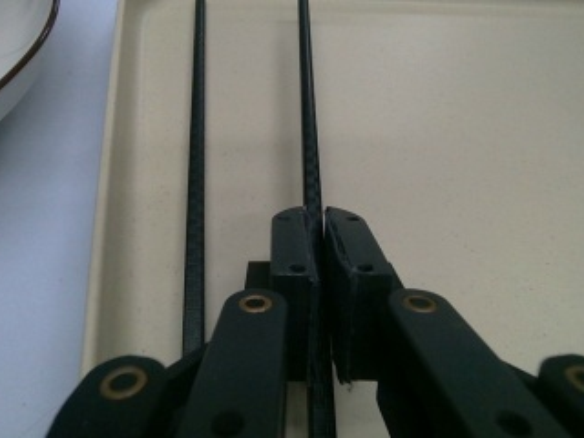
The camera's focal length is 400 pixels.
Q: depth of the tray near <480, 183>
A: approx. 15 cm
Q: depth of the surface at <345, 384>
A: approx. 9 cm
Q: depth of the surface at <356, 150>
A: approx. 14 cm
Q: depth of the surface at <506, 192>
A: approx. 14 cm
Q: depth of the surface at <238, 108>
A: approx. 15 cm
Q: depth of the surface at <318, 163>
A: approx. 12 cm
